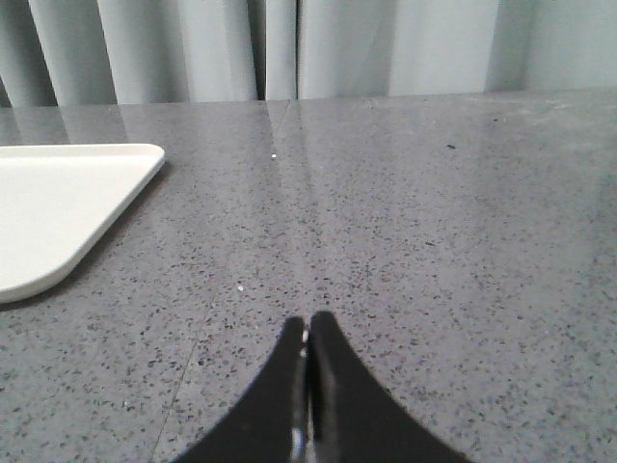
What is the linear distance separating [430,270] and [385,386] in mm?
89

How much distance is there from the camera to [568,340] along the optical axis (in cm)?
21.3

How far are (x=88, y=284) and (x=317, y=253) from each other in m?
0.132

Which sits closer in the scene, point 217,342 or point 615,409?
point 615,409

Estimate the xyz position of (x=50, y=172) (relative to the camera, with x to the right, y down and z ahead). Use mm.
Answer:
(-222, -42, 418)

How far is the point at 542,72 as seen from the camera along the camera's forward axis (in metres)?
0.626

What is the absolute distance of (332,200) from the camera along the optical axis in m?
0.351

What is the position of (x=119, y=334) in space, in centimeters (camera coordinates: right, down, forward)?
(-9.0, 5.5, 23.1)

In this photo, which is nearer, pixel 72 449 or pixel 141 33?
pixel 72 449

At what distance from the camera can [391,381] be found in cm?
19.7

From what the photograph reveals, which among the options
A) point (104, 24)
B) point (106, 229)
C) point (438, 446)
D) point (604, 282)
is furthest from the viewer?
point (104, 24)

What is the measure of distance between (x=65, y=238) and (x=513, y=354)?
273mm

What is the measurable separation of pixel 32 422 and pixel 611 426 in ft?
0.719

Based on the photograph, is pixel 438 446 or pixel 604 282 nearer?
pixel 438 446

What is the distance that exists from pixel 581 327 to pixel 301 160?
26.4 cm

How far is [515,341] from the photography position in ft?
0.703

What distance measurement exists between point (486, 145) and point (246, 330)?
308 millimetres

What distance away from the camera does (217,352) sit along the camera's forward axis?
0.711 feet

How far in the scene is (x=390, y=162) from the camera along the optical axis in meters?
0.411

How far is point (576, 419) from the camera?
0.178 m

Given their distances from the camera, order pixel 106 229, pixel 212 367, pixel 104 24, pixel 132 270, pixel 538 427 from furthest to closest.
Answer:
pixel 104 24 > pixel 106 229 > pixel 132 270 > pixel 212 367 > pixel 538 427

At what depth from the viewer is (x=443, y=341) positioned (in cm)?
21.6

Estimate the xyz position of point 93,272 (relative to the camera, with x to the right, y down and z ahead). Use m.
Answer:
(-0.124, 0.031, 0.280)
